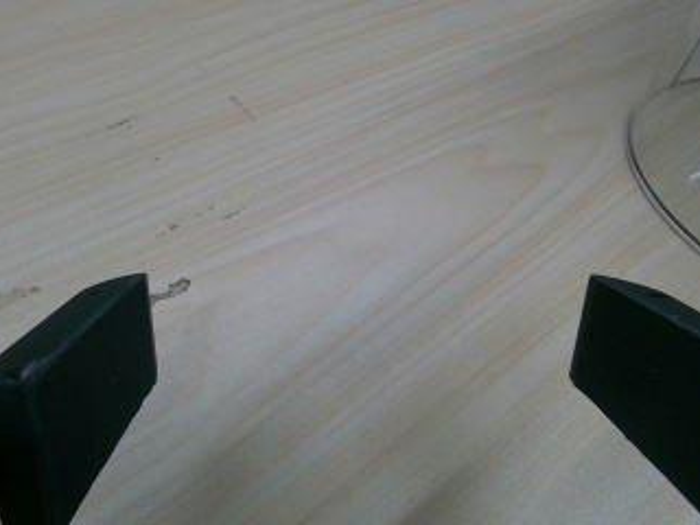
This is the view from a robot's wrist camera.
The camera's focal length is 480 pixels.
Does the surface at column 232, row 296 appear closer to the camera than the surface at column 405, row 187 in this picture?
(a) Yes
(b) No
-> (a) Yes
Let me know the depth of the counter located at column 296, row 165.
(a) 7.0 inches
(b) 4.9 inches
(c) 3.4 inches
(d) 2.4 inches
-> (a) 7.0 inches
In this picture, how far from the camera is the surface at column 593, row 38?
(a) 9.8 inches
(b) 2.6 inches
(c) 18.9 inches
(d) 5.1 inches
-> (a) 9.8 inches
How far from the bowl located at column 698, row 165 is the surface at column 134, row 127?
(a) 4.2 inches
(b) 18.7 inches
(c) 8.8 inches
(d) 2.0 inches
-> (c) 8.8 inches
